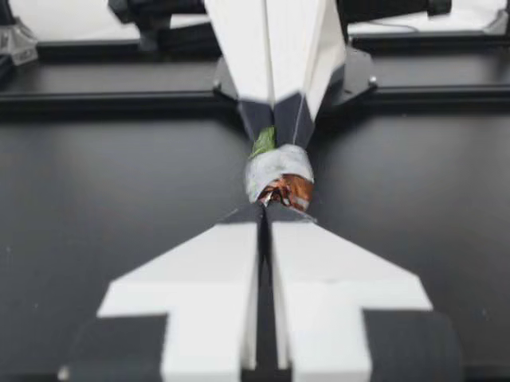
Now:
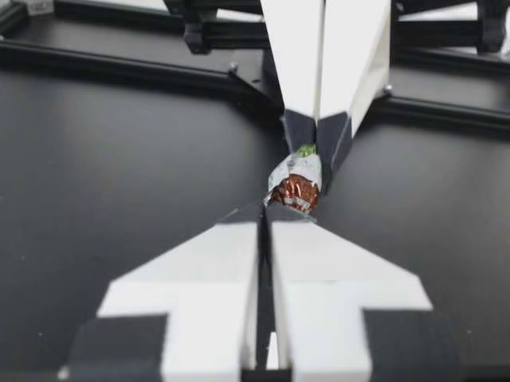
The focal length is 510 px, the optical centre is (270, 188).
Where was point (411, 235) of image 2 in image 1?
[416, 224]
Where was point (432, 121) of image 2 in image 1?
[423, 106]
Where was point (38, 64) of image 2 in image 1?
[30, 112]
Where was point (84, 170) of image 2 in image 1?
[87, 209]
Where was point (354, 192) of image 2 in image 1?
[354, 190]
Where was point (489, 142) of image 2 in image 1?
[483, 118]
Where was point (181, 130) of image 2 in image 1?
[176, 154]
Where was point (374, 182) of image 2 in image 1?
[372, 176]
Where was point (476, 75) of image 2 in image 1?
[461, 52]
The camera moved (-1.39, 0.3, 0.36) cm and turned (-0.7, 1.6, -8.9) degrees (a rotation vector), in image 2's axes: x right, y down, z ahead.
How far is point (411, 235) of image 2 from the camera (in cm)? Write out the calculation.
Same point in image 1: (416, 224)
Lens distortion: small
With the camera's turn undone = (416, 224) rotated by (0.7, -1.6, 8.9) degrees = (394, 238)
Disparity in x = 394 - 411 = -17 px
Pixels from centre = 394 - 270 = 124 px
Depth = (focal length · move right - pixels from centre · move ahead) / disparity = (510 · (-1.39) - 124 · 0.36) / (-17) = (-708.9 - 44.64) / (-17) = -753.54 / (-17) = 44.3 cm
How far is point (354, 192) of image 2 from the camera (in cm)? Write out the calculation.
Same point in image 1: (354, 190)
Lens distortion: small
With the camera's turn undone = (354, 190) rotated by (0.7, -1.6, 8.9) degrees = (339, 196)
Disparity in x = 339 - 354 = -15 px
Pixels from centre = 339 - 270 = 69 px
Depth = (focal length · move right - pixels from centre · move ahead) / disparity = (510 · (-1.39) - 69 · 0.36) / (-15) = (-708.9 - 24.84) / (-15) = -733.74 / (-15) = 48.9 cm
